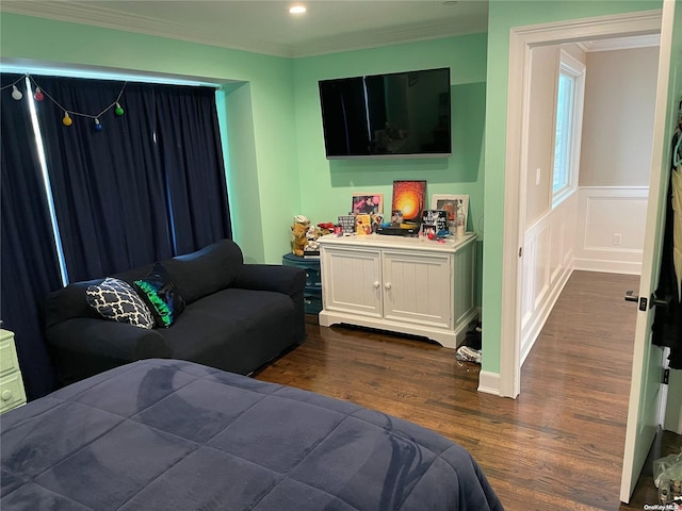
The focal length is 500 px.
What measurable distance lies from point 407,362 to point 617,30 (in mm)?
2420

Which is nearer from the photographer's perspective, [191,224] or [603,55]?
[191,224]

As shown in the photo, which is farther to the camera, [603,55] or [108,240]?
[603,55]

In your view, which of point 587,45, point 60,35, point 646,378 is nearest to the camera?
point 646,378

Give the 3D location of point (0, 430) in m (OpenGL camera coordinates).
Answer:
(-1.22, -0.63, -1.80)

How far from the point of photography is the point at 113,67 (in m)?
3.17

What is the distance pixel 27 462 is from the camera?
5.28ft

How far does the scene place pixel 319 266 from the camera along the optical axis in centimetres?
458

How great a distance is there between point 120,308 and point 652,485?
9.72 ft

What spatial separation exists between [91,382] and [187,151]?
243 cm

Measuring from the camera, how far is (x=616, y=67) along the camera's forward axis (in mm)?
5305

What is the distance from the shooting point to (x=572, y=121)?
5.48 meters

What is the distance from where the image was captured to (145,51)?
11.0 feet

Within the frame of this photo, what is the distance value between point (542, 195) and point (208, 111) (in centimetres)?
294

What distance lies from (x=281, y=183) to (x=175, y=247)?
3.90ft

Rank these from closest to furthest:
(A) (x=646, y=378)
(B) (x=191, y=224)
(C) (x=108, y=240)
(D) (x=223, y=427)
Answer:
(D) (x=223, y=427) < (A) (x=646, y=378) < (C) (x=108, y=240) < (B) (x=191, y=224)

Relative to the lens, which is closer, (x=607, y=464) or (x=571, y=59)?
(x=607, y=464)

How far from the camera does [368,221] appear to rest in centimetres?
442

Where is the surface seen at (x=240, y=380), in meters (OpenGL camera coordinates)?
(-0.42, -0.52, -2.11)

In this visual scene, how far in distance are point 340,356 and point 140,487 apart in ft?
8.16

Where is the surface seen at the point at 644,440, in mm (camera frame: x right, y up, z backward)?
(1426, -870, -2369)

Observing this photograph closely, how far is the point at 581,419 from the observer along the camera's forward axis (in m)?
2.88

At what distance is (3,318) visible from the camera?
9.65 feet
